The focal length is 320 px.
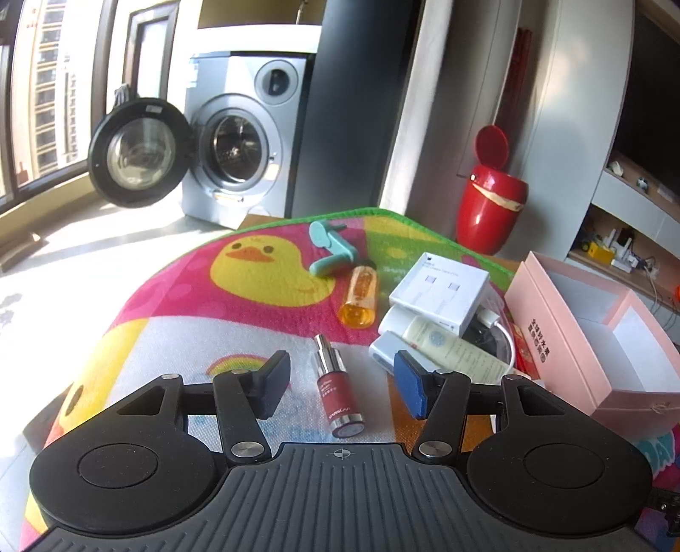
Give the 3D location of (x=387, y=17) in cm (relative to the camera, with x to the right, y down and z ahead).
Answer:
(16.1, -90.4, 80.6)

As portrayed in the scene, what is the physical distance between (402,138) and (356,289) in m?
0.946

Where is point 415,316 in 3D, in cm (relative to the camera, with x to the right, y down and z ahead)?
(5.8, 2.8, 24.1)

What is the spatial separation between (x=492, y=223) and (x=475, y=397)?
1153 mm

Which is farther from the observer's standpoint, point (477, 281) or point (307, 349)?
point (477, 281)

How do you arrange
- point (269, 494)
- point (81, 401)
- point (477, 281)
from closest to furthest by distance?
1. point (269, 494)
2. point (81, 401)
3. point (477, 281)

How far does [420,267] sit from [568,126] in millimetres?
1503

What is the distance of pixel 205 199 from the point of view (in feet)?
4.543

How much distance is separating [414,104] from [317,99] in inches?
13.89

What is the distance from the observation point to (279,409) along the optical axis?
18.2 centimetres

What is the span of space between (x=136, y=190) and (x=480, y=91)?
5.008 feet

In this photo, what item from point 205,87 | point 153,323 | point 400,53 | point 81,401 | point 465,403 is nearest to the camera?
point 465,403

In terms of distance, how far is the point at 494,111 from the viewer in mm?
1123

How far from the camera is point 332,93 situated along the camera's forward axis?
1010 millimetres

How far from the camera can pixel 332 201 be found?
1238 millimetres

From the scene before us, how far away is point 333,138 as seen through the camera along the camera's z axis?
1099 mm

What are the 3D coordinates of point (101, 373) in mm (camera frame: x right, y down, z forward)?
(-179, 70, 181)

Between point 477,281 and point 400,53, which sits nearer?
point 477,281

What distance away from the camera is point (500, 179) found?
3.335 feet

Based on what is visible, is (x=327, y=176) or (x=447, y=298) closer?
(x=447, y=298)

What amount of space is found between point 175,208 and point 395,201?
1116 mm

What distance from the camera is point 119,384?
0.171 metres

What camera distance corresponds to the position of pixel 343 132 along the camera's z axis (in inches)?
42.44
